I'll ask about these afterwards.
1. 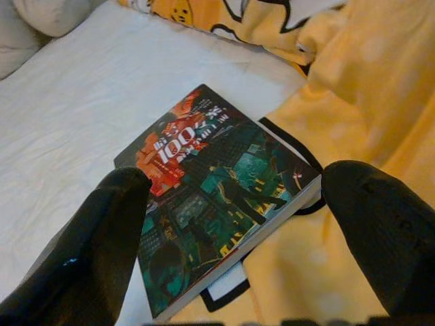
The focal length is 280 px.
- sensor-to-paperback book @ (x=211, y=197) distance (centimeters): 21
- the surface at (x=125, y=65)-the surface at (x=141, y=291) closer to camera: surface at (x=141, y=291)
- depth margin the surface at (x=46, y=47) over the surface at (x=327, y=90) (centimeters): 72
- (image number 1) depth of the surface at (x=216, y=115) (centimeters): 27
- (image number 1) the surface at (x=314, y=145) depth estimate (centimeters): 20
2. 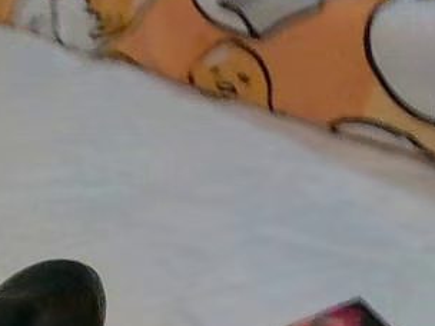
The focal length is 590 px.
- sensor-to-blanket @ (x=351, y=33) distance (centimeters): 47
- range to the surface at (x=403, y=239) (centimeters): 37
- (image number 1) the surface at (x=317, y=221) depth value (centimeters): 18
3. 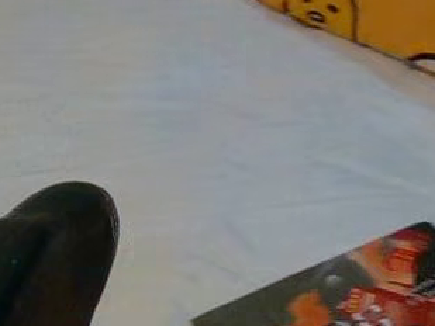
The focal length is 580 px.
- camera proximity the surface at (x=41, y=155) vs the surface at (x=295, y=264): surface at (x=295, y=264)
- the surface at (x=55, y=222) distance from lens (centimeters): 8
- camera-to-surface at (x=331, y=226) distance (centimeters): 34
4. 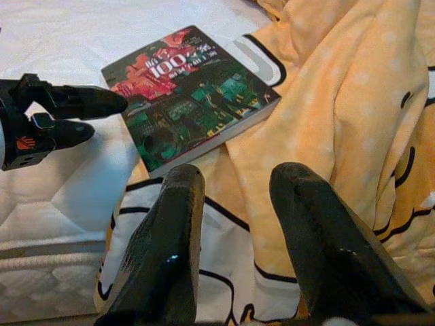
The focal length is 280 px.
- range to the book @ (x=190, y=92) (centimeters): 29
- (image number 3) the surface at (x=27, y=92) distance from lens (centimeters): 52
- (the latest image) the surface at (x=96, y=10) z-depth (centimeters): 50
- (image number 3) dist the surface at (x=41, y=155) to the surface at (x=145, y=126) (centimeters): 8
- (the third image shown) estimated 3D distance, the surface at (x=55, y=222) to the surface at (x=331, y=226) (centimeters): 28
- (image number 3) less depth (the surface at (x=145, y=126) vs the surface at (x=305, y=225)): surface at (x=305, y=225)
